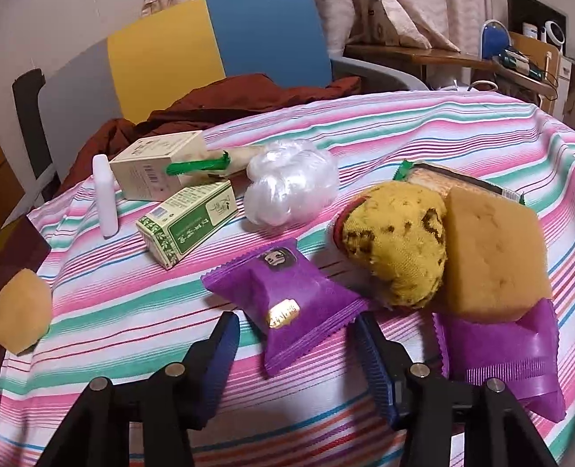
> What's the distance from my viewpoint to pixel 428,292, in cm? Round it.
10 cm
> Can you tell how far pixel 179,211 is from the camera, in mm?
166 mm
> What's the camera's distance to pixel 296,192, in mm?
165 mm
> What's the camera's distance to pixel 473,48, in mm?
973 mm
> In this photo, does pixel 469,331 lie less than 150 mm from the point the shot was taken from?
Yes
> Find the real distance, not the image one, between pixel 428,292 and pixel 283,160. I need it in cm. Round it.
13 cm
